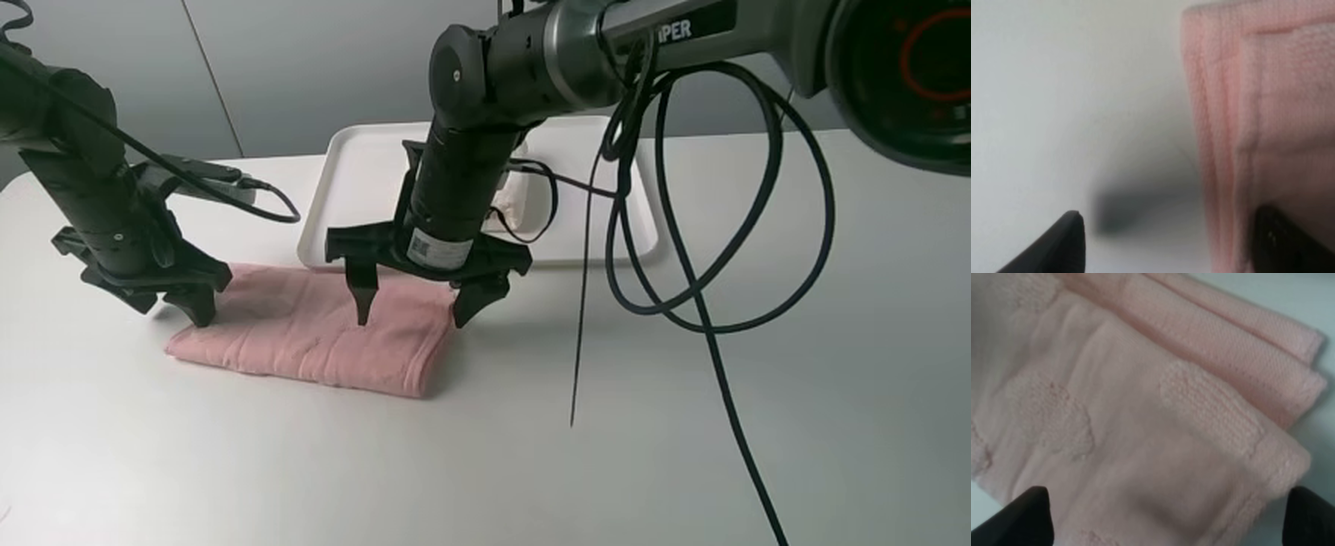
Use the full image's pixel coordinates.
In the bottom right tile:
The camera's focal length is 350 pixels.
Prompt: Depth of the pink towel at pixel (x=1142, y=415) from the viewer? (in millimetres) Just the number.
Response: 126

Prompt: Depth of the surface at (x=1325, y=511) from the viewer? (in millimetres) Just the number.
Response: 90

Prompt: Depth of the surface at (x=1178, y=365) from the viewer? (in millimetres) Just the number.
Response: 113

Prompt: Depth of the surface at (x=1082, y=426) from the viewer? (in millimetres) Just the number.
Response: 136

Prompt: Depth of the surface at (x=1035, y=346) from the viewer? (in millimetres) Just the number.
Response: 134

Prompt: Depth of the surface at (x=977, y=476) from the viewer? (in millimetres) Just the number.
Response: 162

